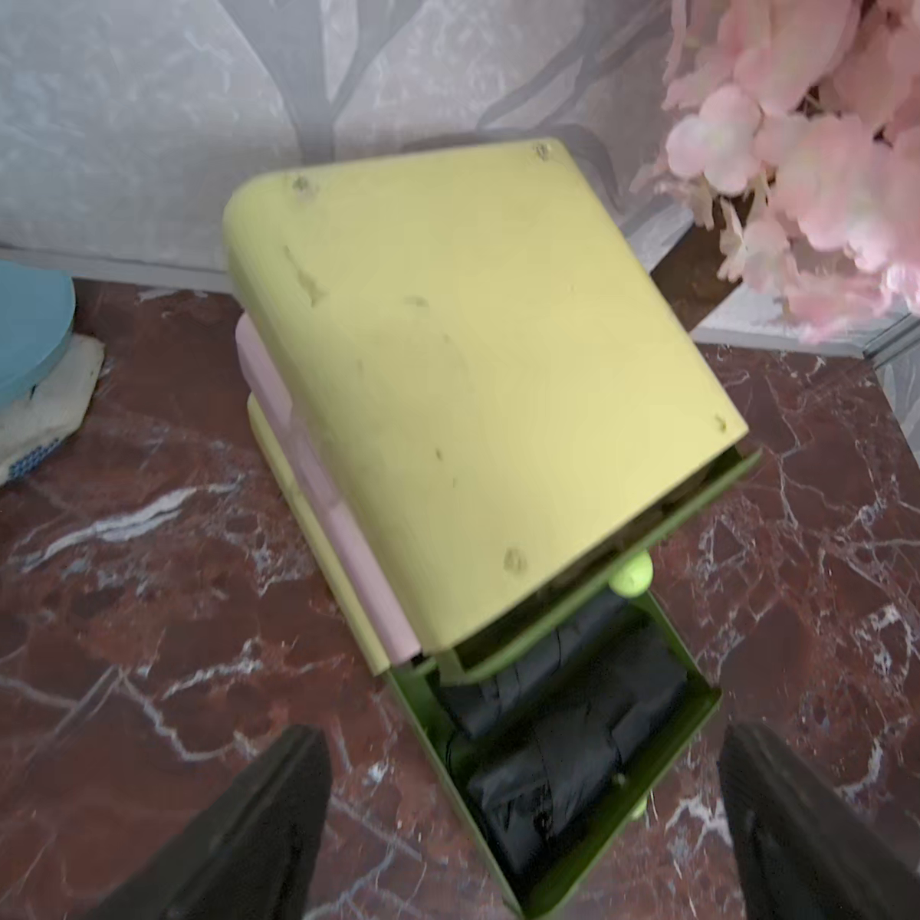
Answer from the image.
in the cam frame, jaws up or down toward the bottom drawer at (539, 889)
Answer: Down in the wrist-cam view.
Tell me the sideways distance I'd have to cover to line up with the bottom drawer at (539, 889). (in centimeters)
Answer: 0.9 cm to the right, roughly.
What distance along the pointing axis separates the jaws from the bottom drawer at (539, 889) in centimeters?
Answer: 10.3 cm or so.
